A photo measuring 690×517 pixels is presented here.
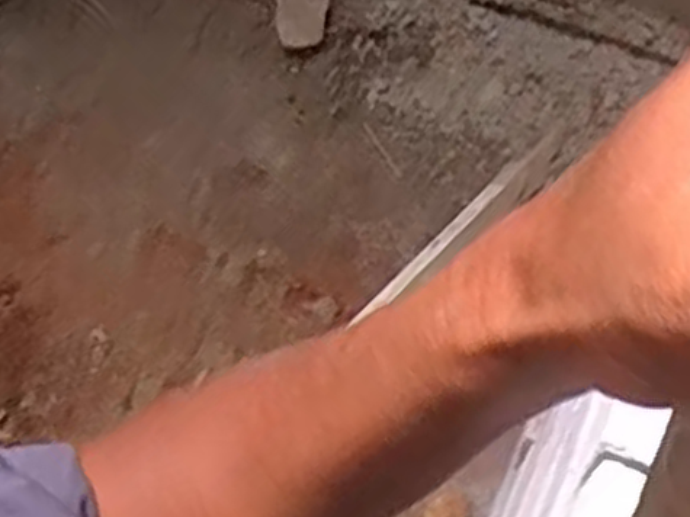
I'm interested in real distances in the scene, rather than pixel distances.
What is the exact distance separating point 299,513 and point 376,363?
6.5 centimetres

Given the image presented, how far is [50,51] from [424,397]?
4.727ft

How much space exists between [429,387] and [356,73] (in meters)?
1.431

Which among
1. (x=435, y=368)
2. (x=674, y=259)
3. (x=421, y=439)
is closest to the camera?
(x=674, y=259)

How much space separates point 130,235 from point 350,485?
4.196ft

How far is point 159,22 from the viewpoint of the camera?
161.5 cm

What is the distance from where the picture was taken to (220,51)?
1606 mm

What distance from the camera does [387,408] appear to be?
0.241 m

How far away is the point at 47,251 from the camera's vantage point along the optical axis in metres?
1.477

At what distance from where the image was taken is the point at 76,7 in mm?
1562

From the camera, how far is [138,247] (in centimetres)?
149.4

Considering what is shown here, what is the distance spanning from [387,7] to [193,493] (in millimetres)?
1437

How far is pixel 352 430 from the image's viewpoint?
253 millimetres

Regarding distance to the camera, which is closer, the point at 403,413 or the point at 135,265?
the point at 403,413

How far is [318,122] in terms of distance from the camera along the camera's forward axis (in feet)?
5.218

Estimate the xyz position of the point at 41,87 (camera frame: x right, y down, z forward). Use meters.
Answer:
(-0.473, -0.266, 1.517)

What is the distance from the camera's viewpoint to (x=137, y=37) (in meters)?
1.597

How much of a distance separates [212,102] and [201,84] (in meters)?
0.035

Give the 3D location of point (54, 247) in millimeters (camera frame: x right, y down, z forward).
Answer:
(-444, -17, 1484)

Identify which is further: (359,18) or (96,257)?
(359,18)

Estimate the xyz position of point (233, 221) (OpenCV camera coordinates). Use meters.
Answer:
(-0.174, -0.058, 1.522)

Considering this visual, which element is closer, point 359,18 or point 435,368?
point 435,368

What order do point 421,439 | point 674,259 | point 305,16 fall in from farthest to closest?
point 305,16
point 421,439
point 674,259
